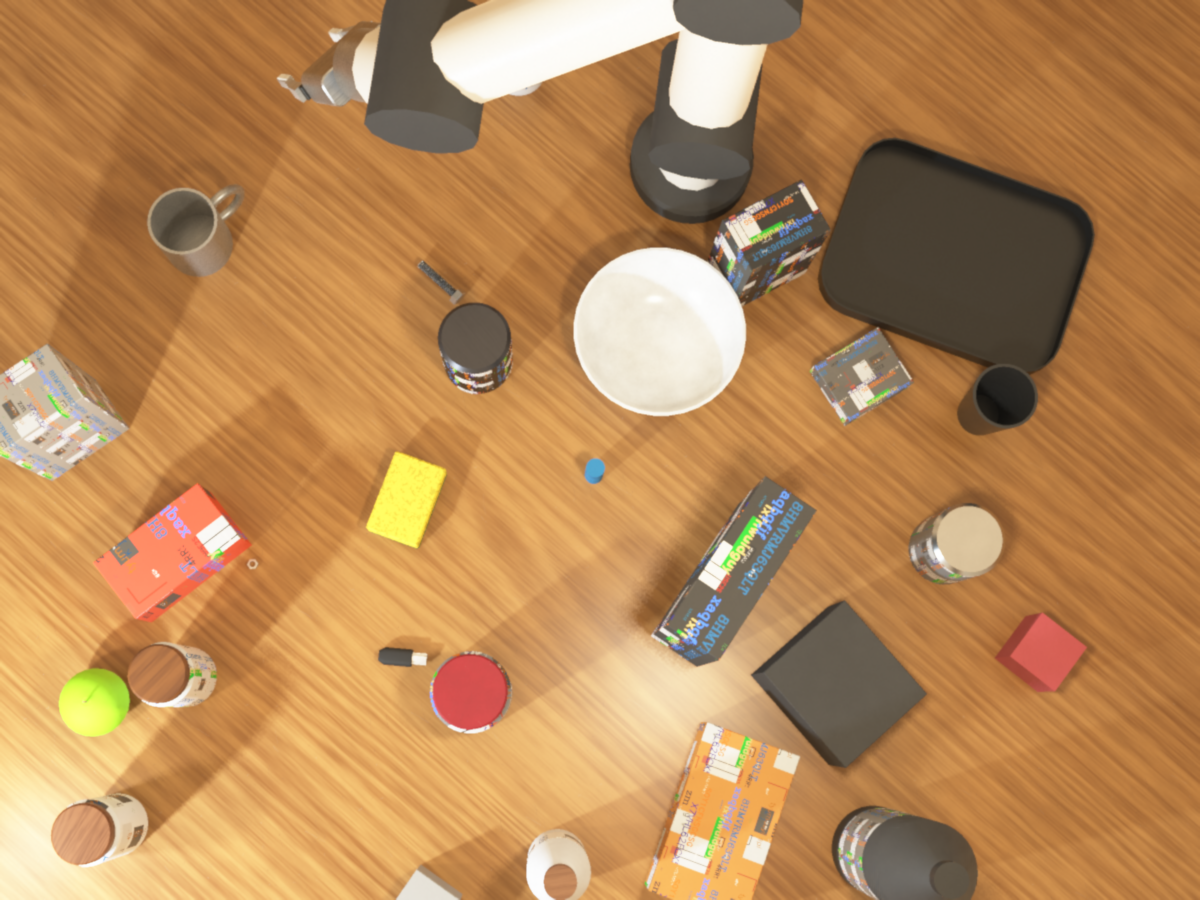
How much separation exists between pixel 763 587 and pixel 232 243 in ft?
2.280

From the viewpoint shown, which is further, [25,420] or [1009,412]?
[1009,412]

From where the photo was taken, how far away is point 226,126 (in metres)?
1.731

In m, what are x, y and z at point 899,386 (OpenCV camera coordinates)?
(0.318, -0.068, 1.682)

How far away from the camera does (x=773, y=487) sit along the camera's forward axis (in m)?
1.479

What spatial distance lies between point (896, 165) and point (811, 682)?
23.18 inches

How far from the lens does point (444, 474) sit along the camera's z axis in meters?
1.653

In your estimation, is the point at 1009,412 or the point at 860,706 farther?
the point at 1009,412

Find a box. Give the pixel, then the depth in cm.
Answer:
(734, 573), 146.4 cm

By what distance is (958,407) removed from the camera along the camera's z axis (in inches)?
67.17

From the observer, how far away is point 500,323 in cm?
159.4

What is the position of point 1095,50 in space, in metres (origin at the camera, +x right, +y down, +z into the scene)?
(0.559, -0.451, 1.786)

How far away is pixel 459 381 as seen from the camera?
164.7cm

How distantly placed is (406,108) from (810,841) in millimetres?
840

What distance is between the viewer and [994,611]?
1676mm

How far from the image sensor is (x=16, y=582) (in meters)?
1.642

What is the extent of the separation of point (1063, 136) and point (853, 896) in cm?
86.1
